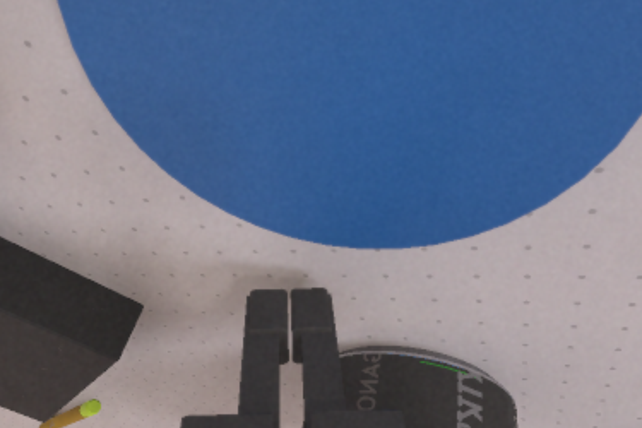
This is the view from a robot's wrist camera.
<question>What's the distance from my viewpoint to the pen at (x=71, y=416)? A rough figure will do. Use a full sentence.</question>
<answer>In camera coordinates, the pen at (x=71, y=416) has a depth of 0.33 meters.</answer>
<question>Is the box at (x=14, y=322) less than 0.04 meters away from the gripper tips or not?</question>
<answer>no</answer>
<question>Should you shift left or right to be lined up with the coaster at (x=375, y=55)? Use a full sentence.</question>
<answer>The side of the gripper that the coaster at (x=375, y=55) is on is the right.</answer>
<question>Euclidean distance, fingertips → the spot at pixel (x=418, y=341)? A rough figure will do. Use a full sentence.</question>
<answer>From the fingertips, the distance to the spot at pixel (x=418, y=341) comes to 0.05 meters.</answer>
